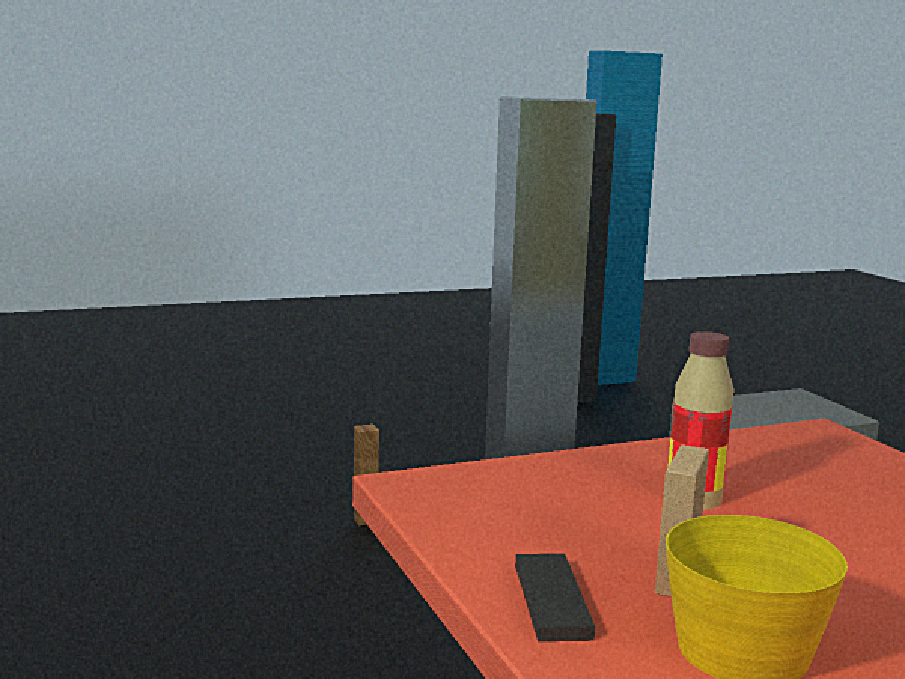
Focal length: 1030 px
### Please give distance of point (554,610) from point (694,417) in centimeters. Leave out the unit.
24

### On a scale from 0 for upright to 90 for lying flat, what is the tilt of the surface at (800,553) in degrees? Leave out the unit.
10

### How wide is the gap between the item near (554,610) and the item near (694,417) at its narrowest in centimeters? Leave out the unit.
15

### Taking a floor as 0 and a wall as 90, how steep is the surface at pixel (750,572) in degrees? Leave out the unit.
78

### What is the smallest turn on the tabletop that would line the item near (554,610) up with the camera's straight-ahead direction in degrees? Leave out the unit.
5

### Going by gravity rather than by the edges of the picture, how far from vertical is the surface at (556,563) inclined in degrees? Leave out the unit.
90

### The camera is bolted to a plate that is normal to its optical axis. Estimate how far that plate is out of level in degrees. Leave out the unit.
76

